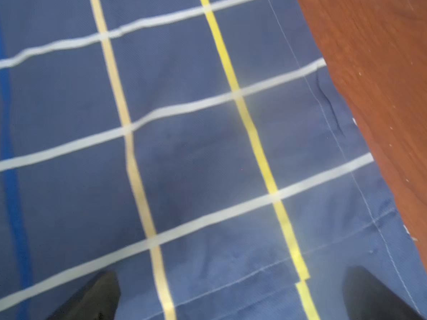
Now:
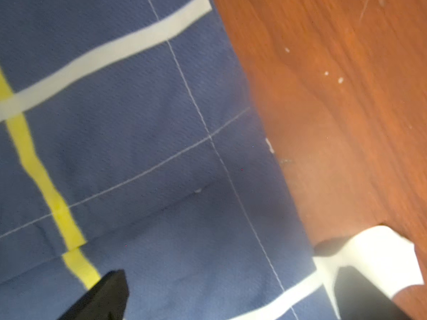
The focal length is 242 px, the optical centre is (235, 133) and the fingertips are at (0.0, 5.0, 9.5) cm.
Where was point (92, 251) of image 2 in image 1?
[312, 284]
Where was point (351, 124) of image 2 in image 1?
out of view
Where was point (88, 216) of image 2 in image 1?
[312, 261]
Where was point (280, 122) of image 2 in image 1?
[408, 217]
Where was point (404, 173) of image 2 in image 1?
out of view
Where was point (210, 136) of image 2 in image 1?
[374, 221]
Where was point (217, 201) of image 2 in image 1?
[381, 260]
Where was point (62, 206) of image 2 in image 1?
[297, 253]
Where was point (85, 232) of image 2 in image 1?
[309, 270]
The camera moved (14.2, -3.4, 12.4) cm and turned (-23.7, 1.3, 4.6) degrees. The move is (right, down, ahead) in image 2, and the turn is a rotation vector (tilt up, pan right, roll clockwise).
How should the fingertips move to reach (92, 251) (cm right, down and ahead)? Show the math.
In image 1: (312, 284)
Lens distortion: small
Without the rotation = (312, 284) rotated by (23.7, -1.3, -4.6) degrees = (302, 163)
Parallax in x = 302 - 92 = 210 px
Pixels from centre = 302 - 235 = 67 px
Depth = (focal length * move right - pixels from centre * move ahead) / parallax = (242 * 14.2 - 67 * 12.4) / 210 = (3436.4 - 830.8) / 210 = 2605.6 / 210 = 12.4 cm
Right of the camera: about -7.3 cm
Down from the camera: about 5.7 cm
From the fingertips = (right, down, depth) - fingertips = (-7.3, 5.7, 12.4) - (0.0, 5.0, 9.5) = (-7.3, 0.7, 2.9) cm
Would the fingertips close on that exact spot? no
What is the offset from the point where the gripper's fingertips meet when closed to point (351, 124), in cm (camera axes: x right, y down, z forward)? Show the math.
In image 1: out of view, so can't triangulate
Estimated depth: about 12.3 cm
Right of the camera = (x - centre x) * depth / focal length = (351 - 235) * 12.3 / 242 = 5.9 cm
Down from the camera = (y - centre y) * depth / focal length = (124 - 133) * 12.3 / 242 = -0.5 cm
From the fingertips = (right, down, depth) - fingertips = (5.9, -0.5, 12.3) - (0.0, 5.0, 9.5) = (5.9, -5.5, 2.8) cm
Would the fingertips close on that exact spot? no
